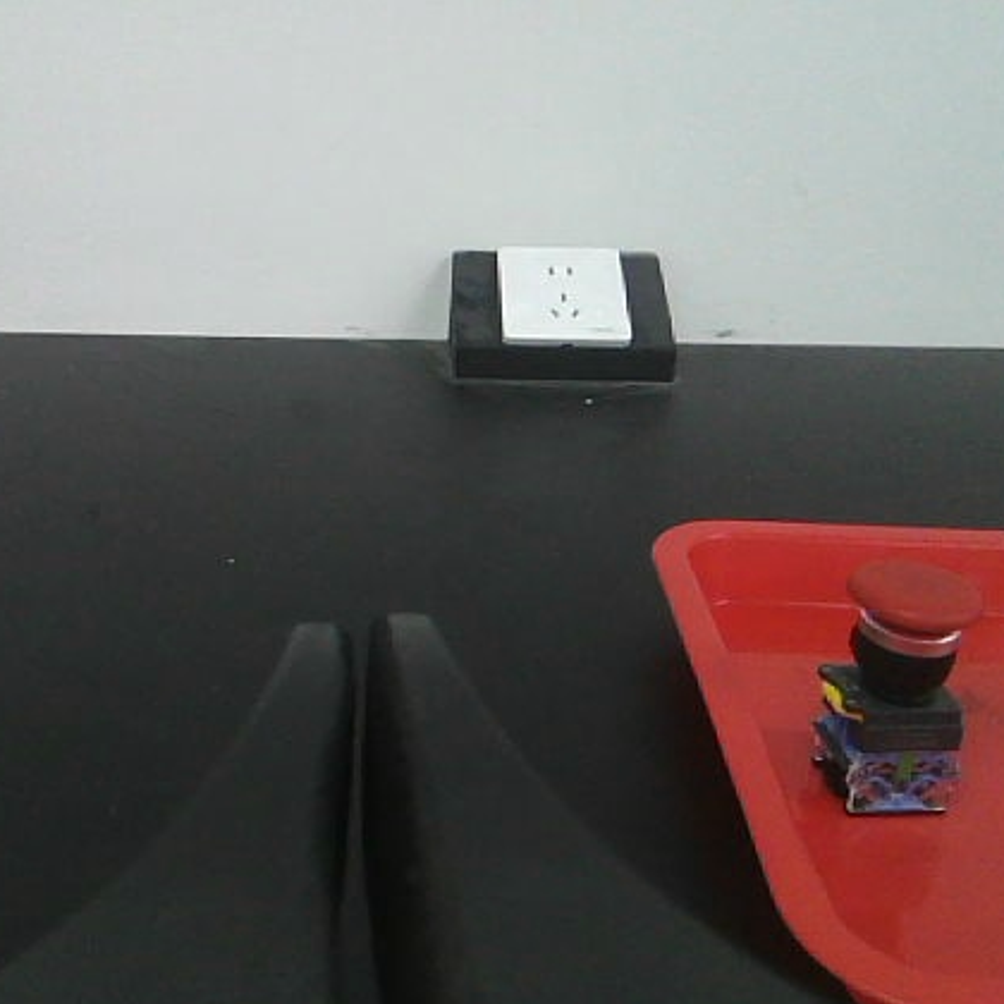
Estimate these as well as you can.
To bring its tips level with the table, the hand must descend 191 mm.
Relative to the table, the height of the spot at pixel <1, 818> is 0 mm.
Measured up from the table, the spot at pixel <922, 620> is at 77 mm.
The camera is 261 mm above the table.
